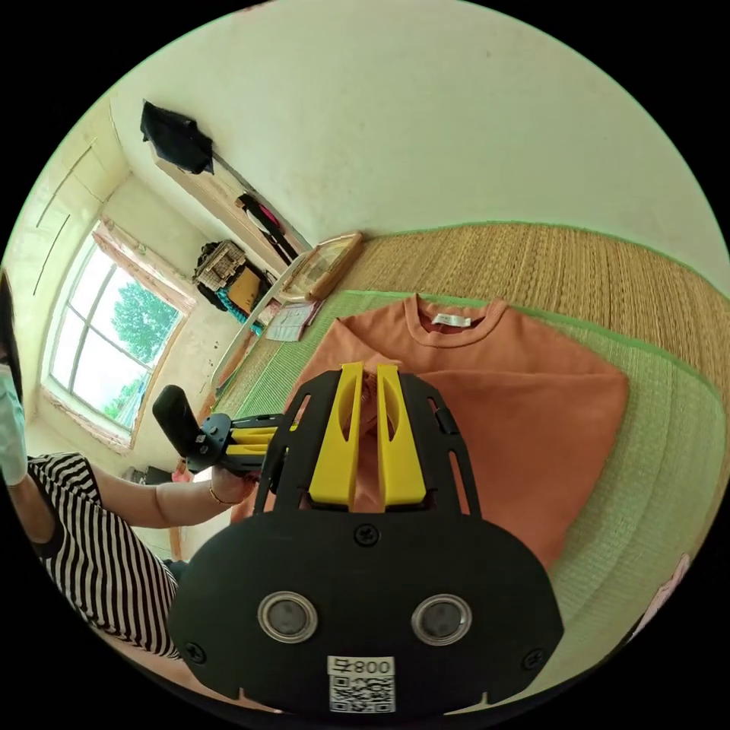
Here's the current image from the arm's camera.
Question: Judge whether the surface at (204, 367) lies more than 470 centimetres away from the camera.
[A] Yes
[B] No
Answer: B

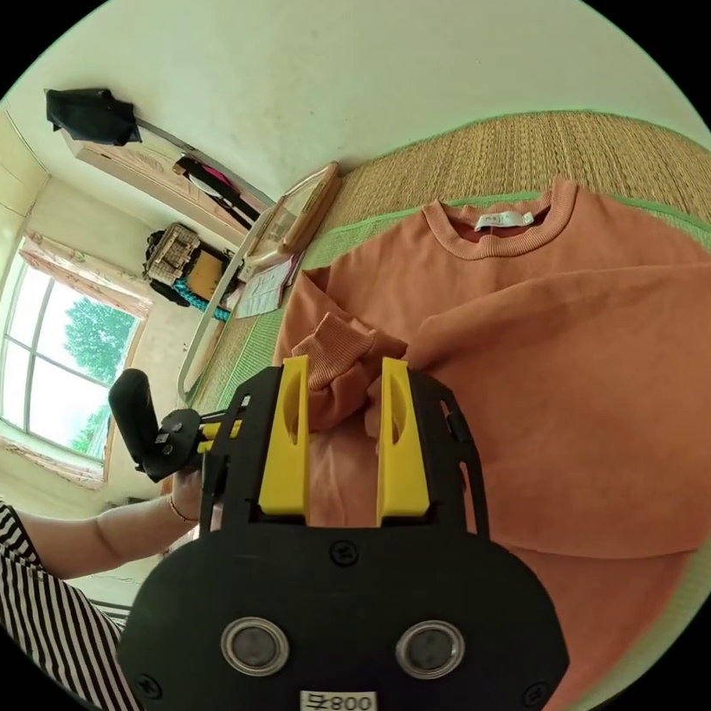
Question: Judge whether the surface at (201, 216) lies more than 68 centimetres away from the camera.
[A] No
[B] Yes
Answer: B

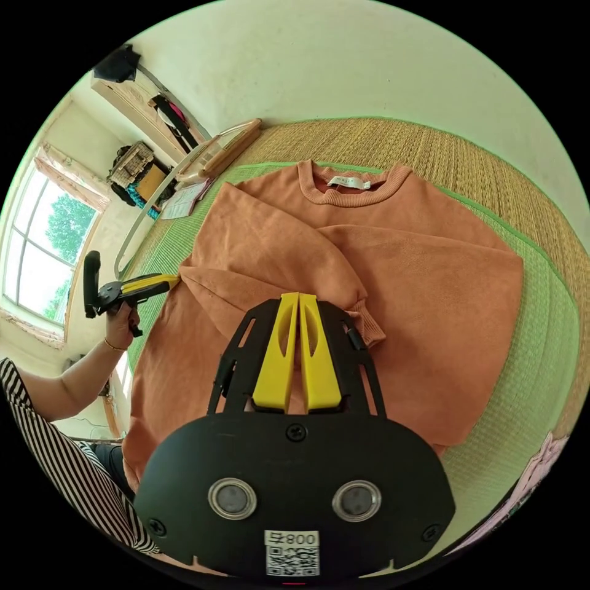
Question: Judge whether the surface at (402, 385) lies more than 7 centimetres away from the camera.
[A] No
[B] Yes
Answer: B

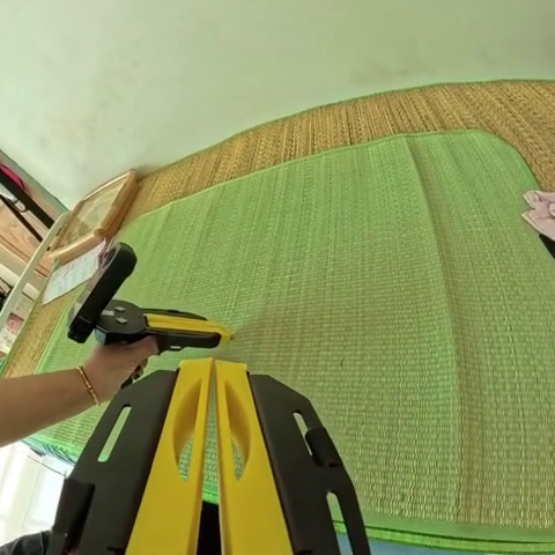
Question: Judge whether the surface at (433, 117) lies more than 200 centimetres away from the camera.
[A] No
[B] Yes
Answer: A

